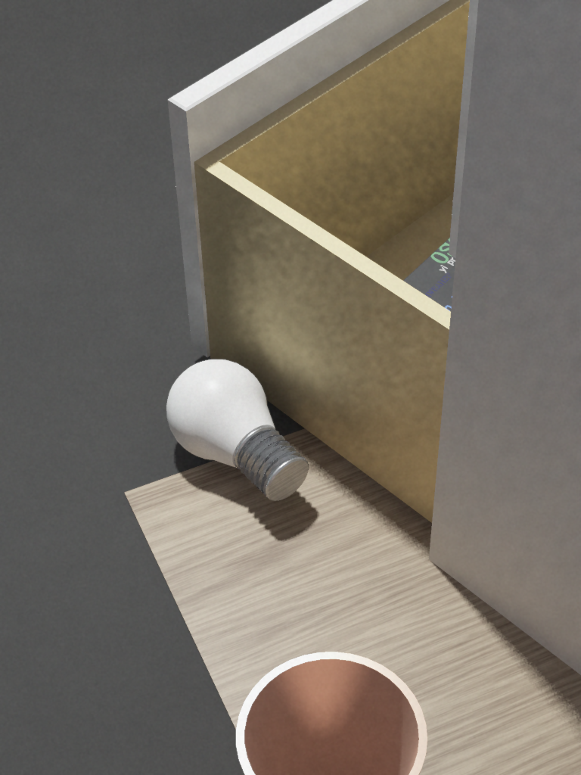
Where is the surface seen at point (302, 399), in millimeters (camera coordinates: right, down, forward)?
(6, 6, 717)

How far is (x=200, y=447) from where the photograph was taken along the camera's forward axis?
2.305 feet

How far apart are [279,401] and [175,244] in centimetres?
14.4

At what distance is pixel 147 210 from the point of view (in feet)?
2.798

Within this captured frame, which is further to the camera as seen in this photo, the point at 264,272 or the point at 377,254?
the point at 377,254

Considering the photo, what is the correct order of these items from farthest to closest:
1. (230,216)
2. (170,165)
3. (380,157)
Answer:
(170,165), (380,157), (230,216)

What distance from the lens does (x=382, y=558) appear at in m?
0.687

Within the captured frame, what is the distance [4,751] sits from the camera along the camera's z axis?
0.626 metres

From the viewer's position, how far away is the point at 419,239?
2.679 ft

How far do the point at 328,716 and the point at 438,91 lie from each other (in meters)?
0.347

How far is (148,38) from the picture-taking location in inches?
38.01

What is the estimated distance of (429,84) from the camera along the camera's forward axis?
762 mm

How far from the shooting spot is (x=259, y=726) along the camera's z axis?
55.4 centimetres

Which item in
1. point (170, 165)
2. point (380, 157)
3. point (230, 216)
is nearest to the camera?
point (230, 216)

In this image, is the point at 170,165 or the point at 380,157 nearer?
the point at 380,157

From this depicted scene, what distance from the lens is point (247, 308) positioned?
70.6 cm

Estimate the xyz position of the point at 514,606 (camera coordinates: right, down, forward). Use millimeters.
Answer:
(98, 96, 653)

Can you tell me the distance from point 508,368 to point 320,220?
22.1cm

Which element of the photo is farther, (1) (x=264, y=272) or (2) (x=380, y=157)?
(2) (x=380, y=157)

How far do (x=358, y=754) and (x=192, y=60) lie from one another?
1.682ft

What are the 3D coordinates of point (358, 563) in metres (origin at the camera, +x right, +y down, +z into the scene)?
(0.031, 0.081, 0.685)

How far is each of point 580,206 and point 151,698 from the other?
0.964ft

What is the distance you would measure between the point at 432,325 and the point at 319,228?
0.071 m
